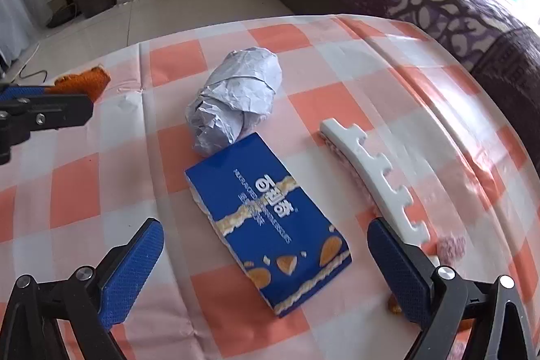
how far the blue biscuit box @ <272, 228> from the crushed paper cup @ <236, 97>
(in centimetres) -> 8.0 cm
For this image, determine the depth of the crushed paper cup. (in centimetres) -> 15.2 cm
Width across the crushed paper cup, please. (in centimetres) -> 4.6 cm
